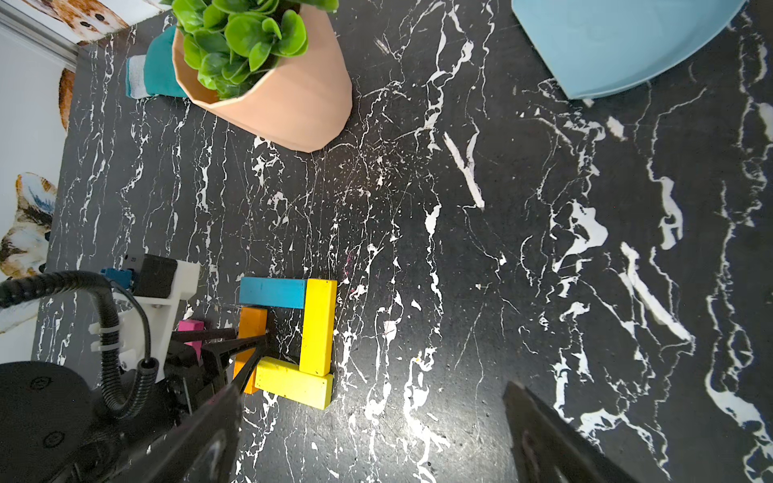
The orange block at 253,316, relative to the gripper: left side or right side?
=> Left.
Which is the shorter reach from the fingertips, the yellow block at 320,289 or the teal block at 269,292?
=> The yellow block.
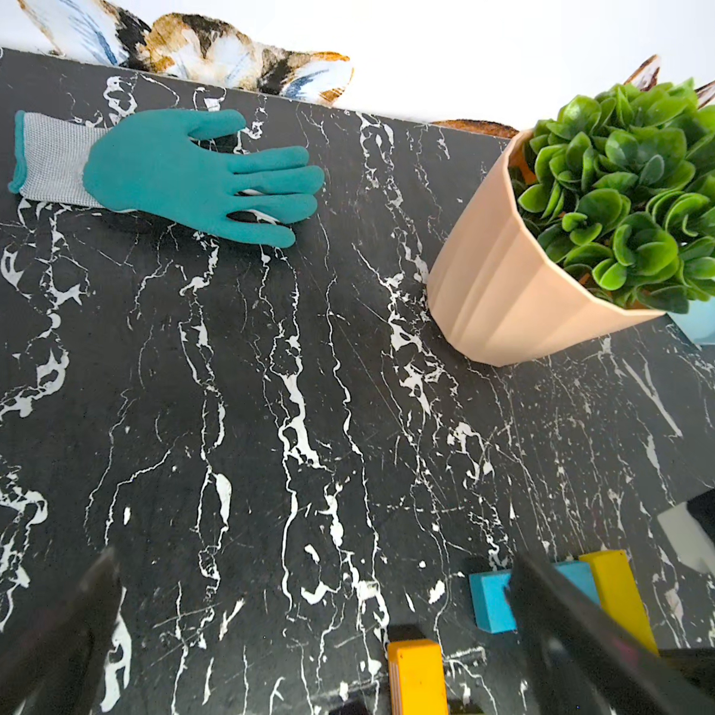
The yellow bar at 413,656, relative to the gripper: left side or right side?
=> Right.
Which is the shorter reach from the fingertips, the glove at 131,166 or the pot at 509,308?
=> The pot.
